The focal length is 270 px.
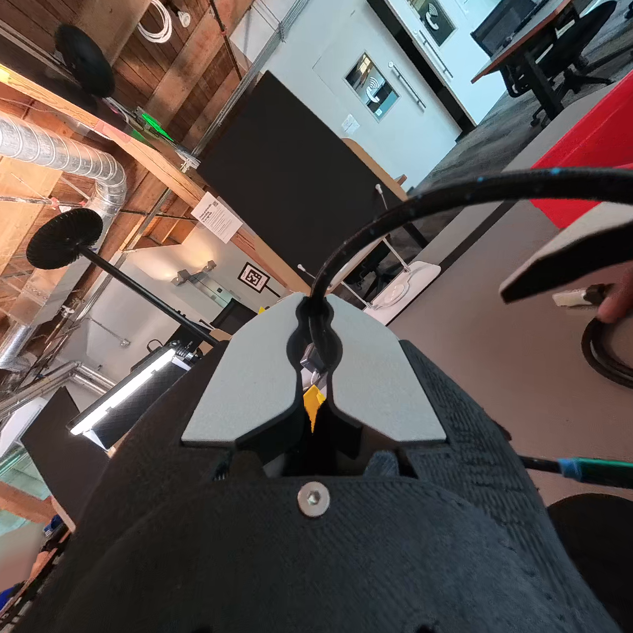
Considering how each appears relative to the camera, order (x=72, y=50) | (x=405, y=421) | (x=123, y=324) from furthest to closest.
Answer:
(x=123, y=324)
(x=72, y=50)
(x=405, y=421)

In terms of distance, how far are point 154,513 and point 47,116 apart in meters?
3.768

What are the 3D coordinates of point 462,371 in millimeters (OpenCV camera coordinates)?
(208, 78, 379)

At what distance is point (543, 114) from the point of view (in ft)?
8.193

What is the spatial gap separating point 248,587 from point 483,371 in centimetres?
39.2

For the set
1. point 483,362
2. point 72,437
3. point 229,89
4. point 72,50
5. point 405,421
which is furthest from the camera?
point 229,89

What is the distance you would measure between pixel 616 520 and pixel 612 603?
4.7cm

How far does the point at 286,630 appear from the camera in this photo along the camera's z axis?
0.036m

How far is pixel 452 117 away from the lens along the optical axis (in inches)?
167.37

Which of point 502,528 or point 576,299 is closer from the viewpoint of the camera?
point 502,528

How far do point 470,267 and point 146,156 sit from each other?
3047 millimetres

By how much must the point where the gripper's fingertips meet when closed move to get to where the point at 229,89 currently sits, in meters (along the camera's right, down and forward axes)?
(-1.439, -3.748, 4.259)

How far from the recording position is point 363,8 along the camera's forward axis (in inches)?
147.69

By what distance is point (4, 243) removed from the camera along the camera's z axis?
2661 mm

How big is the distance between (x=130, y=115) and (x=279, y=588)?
405.0cm

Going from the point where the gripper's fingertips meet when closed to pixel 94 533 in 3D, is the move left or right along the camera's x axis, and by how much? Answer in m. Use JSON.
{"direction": "left", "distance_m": 0.040}

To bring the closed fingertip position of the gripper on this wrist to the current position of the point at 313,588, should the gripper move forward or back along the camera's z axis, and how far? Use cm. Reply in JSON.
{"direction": "back", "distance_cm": 10.4}

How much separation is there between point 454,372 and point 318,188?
488 millimetres

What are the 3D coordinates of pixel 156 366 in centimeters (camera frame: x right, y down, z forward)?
(-43.3, 13.5, 71.9)

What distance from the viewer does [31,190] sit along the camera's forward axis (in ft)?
8.387

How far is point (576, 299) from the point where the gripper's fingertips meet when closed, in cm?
34.5

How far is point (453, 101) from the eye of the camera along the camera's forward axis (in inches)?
162.13

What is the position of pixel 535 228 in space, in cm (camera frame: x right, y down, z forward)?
(38.1, -15.3, 46.3)

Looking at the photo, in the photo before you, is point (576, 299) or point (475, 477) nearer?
point (475, 477)

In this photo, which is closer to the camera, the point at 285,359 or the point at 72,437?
the point at 285,359

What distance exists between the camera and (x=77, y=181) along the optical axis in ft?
9.766

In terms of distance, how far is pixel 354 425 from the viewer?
0.220 ft
